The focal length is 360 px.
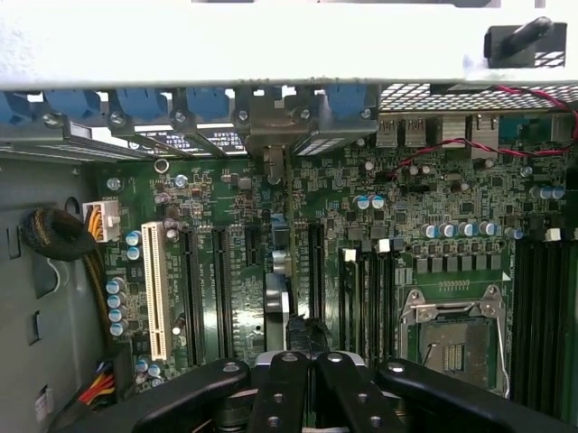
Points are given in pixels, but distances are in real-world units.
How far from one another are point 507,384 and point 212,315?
0.704ft

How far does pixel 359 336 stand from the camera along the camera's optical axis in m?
0.240

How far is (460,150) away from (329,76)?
0.549ft

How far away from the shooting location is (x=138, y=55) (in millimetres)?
75

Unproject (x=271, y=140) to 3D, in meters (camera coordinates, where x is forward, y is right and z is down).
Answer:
(0.135, -0.006, -0.030)

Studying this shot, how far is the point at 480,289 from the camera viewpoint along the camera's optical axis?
0.802 feet

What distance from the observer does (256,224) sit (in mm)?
229

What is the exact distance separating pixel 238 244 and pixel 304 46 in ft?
0.545

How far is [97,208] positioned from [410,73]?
0.181m

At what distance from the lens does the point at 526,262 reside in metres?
0.243

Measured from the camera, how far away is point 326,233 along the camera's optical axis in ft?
0.764

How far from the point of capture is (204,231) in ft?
0.746

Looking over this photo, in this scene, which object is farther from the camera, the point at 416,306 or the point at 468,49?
the point at 416,306

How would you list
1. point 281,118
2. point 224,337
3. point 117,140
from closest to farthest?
1. point 281,118
2. point 117,140
3. point 224,337

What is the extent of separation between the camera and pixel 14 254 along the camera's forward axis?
158 millimetres

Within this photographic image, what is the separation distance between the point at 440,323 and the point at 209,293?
15.9 centimetres

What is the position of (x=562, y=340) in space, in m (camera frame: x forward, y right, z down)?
(0.251, 0.196, 0.086)

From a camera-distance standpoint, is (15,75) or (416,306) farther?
(416,306)

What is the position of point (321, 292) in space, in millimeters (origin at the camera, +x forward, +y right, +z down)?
(235, 22, 48)

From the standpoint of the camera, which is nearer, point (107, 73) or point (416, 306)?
point (107, 73)

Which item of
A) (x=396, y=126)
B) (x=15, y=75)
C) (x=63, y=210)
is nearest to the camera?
(x=15, y=75)

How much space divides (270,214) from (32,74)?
163 millimetres

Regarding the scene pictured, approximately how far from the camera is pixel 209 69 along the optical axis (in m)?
0.076
